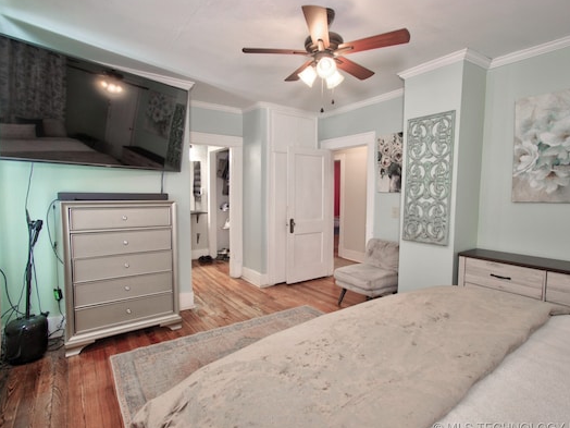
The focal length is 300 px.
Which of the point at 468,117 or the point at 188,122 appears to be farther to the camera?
the point at 188,122

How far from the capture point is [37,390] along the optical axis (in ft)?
6.28

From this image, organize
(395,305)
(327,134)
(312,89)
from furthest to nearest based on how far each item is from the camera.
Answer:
(327,134) > (312,89) > (395,305)

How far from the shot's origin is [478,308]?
1529 mm

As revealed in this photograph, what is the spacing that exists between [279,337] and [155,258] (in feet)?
5.97

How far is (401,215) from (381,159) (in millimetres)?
932

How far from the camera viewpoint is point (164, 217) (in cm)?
266

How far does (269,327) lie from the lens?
286 cm

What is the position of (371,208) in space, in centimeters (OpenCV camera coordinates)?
(112, -7, 387)

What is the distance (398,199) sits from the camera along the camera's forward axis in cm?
357

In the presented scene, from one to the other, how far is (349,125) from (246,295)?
8.73 ft

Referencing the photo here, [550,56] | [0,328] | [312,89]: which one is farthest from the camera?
[312,89]

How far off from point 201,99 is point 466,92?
2.87 m

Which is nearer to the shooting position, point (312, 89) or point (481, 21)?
point (481, 21)

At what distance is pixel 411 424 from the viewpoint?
754mm

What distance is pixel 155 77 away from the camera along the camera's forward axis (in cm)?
289

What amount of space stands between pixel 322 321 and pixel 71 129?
2.37 m

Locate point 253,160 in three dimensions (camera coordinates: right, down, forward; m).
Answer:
(-0.44, -0.74, 4.14)

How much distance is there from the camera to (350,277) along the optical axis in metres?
3.27

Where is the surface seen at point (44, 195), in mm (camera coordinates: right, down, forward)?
(-2098, -160, 2521)

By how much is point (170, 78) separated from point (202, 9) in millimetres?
1188

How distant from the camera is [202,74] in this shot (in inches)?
116

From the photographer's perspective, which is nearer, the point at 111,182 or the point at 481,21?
the point at 481,21
